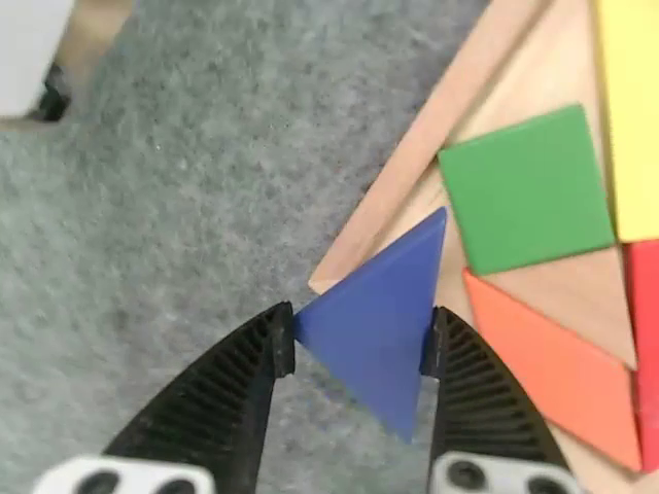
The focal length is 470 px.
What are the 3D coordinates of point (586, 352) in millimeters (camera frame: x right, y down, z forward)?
(77, 32, 138)

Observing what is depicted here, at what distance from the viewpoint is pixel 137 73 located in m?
0.142

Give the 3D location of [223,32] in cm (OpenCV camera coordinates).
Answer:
(-2.9, -6.0, 13.5)

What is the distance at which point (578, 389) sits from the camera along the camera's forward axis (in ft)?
0.467

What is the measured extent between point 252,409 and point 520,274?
8.7cm

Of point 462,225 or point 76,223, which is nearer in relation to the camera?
point 462,225

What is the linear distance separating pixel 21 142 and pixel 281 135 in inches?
3.54

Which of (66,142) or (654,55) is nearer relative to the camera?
(654,55)

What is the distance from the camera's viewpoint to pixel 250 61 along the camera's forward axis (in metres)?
0.136

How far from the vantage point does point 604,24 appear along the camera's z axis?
0.109 m

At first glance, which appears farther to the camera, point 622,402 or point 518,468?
point 622,402

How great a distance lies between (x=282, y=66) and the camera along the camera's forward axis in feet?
0.445

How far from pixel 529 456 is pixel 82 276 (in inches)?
6.07

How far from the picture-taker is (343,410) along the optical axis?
0.560 ft

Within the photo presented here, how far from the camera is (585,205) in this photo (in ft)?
0.403

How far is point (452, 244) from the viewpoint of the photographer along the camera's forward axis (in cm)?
14.1

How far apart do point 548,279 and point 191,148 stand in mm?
114
